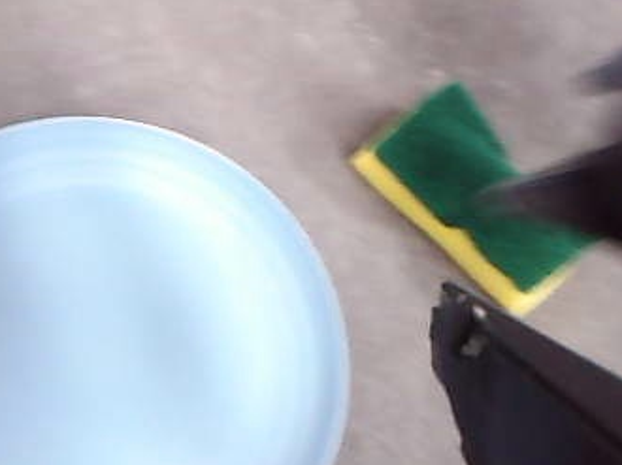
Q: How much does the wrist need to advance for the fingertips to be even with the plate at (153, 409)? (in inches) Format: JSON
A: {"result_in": 7.2}
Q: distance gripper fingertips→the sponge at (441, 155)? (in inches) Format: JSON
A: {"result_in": 12.1}
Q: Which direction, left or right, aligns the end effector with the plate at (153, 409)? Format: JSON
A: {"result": "left"}
